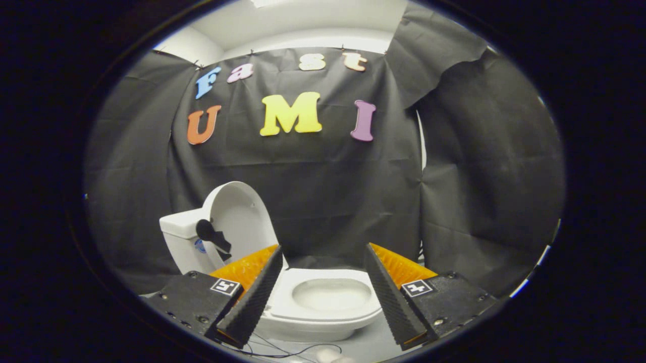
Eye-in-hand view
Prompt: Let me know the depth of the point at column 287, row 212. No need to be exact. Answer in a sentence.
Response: The distance from the camera to the point at column 287, row 212 is 1.08m.

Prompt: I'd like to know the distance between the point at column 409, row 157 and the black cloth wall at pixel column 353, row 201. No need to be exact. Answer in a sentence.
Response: Between the point at column 409, row 157 and the black cloth wall at pixel column 353, row 201, the distance is 0.52m.

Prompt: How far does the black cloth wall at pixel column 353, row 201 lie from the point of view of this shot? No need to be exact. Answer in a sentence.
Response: The distance from the camera to the black cloth wall at pixel column 353, row 201 is 1.11m.

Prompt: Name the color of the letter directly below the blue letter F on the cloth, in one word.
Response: Orange

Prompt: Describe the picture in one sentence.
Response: A fisheye view past two black and orange gripper fingers shows a white toilet with its lid raised, in front of black cloth hung with colorful letters.

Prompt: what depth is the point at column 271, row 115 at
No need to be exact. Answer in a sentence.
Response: The camera sees the point at column 271, row 115 at a depth of 0.99m.

